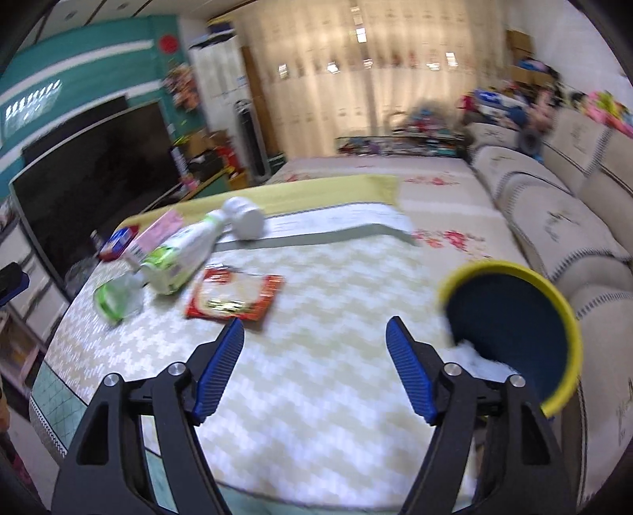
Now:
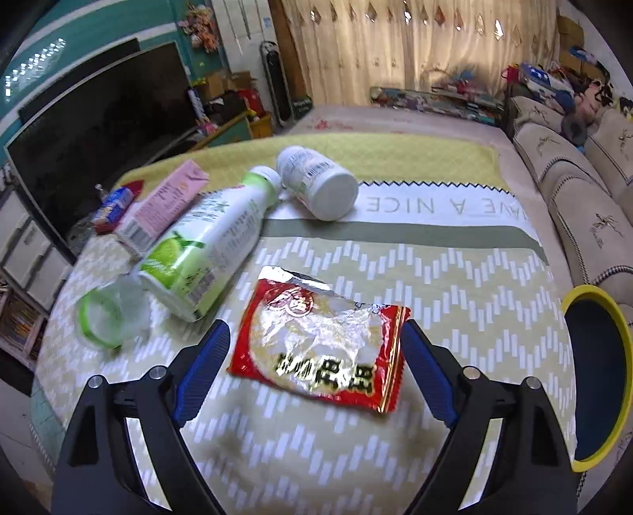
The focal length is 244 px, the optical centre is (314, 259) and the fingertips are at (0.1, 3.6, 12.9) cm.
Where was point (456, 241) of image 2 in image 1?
[328, 239]
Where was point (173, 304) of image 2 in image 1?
[159, 279]
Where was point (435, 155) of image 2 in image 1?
[329, 189]
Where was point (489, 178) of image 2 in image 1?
[365, 196]
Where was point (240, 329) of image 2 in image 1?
[193, 294]
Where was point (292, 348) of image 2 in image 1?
[216, 298]
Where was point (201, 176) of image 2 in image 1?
[179, 219]
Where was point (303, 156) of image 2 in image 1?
[235, 202]
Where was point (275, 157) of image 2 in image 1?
[223, 204]
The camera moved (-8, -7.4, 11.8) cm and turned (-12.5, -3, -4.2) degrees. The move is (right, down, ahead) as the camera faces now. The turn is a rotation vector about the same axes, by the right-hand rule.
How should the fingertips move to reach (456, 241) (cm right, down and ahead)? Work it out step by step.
Match in image 1: (328, 239)
Lens distortion: too large to triangulate
Depth ≈ 17.5 cm
Right of the camera ≈ 11.7 cm
Down from the camera ≈ -1.5 cm
From the fingertips = (right, down, depth) - fingertips = (11.7, -1.5, 17.5) - (0.1, 3.6, 12.9) = (11.6, -5.1, 4.6) cm
Is that point where the fingertips would close? no
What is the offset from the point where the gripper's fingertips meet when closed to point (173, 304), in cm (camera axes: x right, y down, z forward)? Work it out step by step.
Match in image 1: (159, 279)
Lens distortion: significant, but it mostly cancels in the depth
Corrected for the turn = (159, 279) rotated by (12.5, 3, 4.2) degrees = (176, 215)
Shift in y = 215 - 304 = -89 px
Pixels from centre = 215 - 259 = -44 px
Depth = (focal length * move down - pixels from centre * move ahead) / shift = (244 * (-7.4) - (-44) * 11.8) / (-89) = (-1805.6 - (-519.2)) / (-89) = -1286.4 / (-89) = 14.5 cm
Right of the camera ≈ -9.6 cm
Down from the camera ≈ 3.1 cm
From the fingertips = (right, down, depth) - fingertips = (-9.6, 3.1, 14.5) - (0.1, 3.6, 12.9) = (-9.7, -0.5, 1.6) cm
Is that point where the fingertips would close? no
